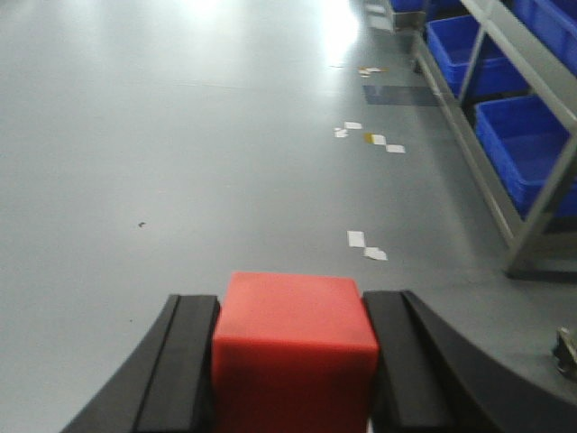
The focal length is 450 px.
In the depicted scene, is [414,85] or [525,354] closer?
[525,354]

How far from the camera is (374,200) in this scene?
1543 mm

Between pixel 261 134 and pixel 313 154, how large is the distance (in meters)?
0.24

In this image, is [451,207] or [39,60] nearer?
[451,207]

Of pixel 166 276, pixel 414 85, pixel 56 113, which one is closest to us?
pixel 166 276

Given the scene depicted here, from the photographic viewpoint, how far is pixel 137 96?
80.16 inches

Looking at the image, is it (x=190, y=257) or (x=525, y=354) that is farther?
(x=190, y=257)

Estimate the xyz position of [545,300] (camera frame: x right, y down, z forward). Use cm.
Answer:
(71.3, 27.6, 124.8)

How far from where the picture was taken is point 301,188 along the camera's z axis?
1.59 meters

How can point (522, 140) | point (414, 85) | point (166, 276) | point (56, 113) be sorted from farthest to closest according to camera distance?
point (414, 85) > point (56, 113) > point (522, 140) > point (166, 276)

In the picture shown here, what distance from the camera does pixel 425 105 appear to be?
200.3 centimetres

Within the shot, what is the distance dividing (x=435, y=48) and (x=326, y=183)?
2.767ft

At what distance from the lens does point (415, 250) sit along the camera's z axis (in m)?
1.38

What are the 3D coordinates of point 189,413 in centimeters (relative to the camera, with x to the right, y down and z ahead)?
(-1.7, 3.8, 7.9)

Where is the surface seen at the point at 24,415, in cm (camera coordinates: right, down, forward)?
(-59.3, 48.2, 100.8)

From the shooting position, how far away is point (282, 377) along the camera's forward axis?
0.10m

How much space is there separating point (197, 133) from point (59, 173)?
53.3 centimetres

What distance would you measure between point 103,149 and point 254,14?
1491mm

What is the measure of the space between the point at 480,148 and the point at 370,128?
0.45 meters

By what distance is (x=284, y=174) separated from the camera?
1.64 meters

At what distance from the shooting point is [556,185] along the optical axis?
1132 mm

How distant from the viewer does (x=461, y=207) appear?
1.52m

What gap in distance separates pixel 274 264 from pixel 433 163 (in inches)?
30.25
